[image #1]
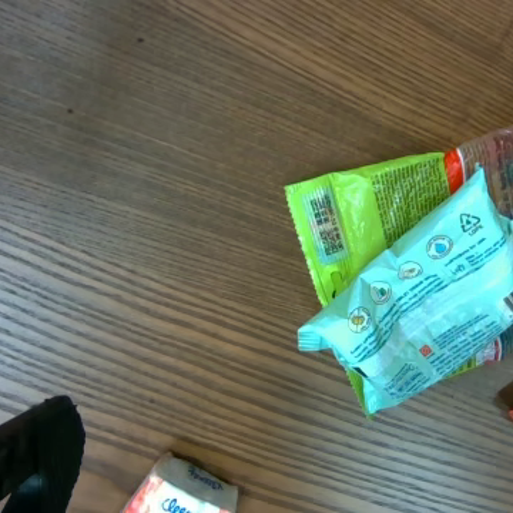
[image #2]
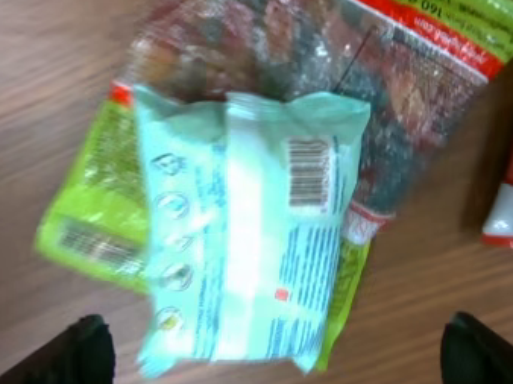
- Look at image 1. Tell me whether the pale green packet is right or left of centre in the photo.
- right
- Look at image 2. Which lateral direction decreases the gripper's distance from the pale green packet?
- left
